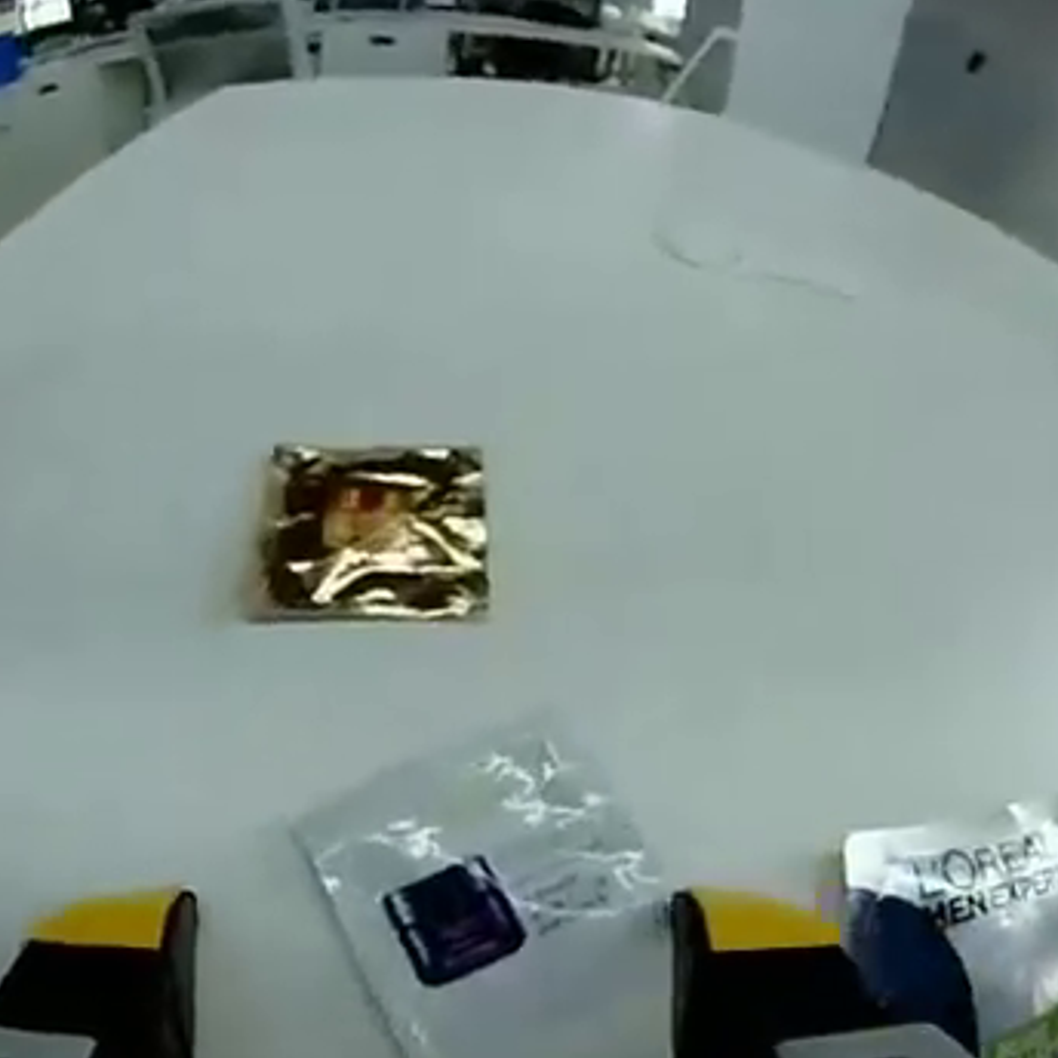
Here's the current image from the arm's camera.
[INFO] farther of the blue label @ (484, 896) and the gold sachet @ (376, 530): The gold sachet.
[INFO] the gold sachet @ (376, 530) breadth: 0.063 metres.
[INFO] the blue label @ (484, 896) to the gold sachet @ (376, 530) straight line: 0.100 metres.
